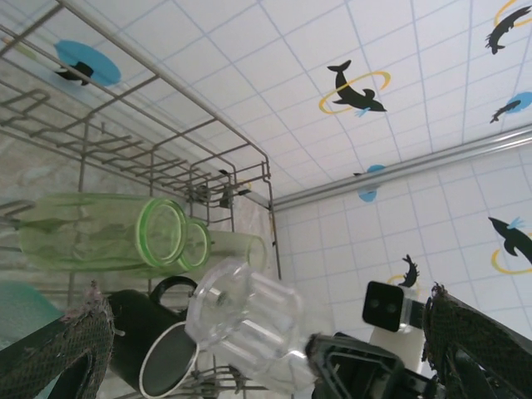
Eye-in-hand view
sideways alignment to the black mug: left 108 mm
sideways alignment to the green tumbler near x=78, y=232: left 169 mm
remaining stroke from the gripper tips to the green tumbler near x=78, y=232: 173 mm
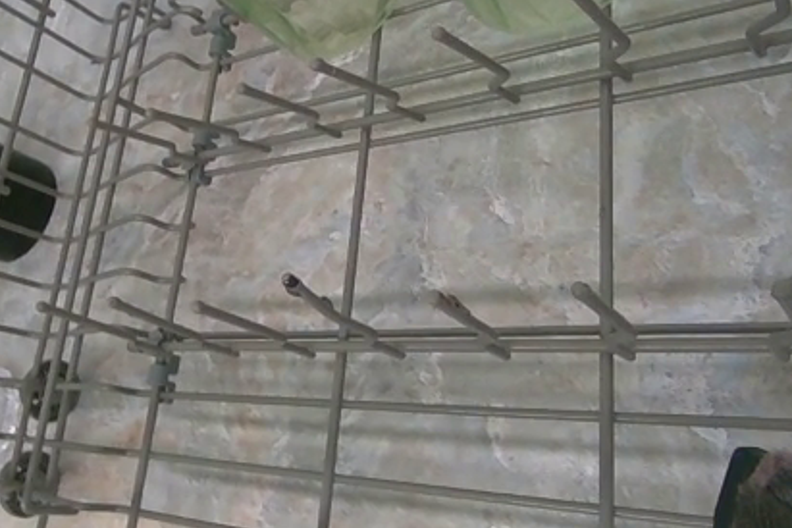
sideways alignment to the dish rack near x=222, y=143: left 72 mm
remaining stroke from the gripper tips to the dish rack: 344 mm
